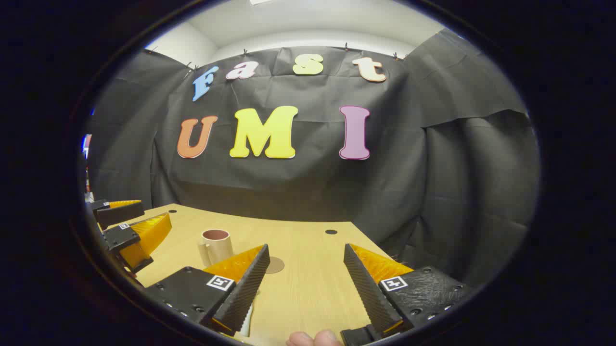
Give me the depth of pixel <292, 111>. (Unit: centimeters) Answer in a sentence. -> The distance from the camera to pixel <292, 111> is 78 centimeters.
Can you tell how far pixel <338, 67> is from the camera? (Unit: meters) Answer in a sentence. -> From the viewpoint of this photo, pixel <338, 67> is 0.75 meters away.
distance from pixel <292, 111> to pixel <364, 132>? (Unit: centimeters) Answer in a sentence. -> The vector from pixel <292, 111> to pixel <364, 132> has a length of 40 centimeters.
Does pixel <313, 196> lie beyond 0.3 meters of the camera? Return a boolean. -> True
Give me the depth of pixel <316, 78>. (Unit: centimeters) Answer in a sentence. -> The range from the camera to pixel <316, 78> is 77 centimeters.
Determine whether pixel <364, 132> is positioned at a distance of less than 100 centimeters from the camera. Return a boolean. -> True
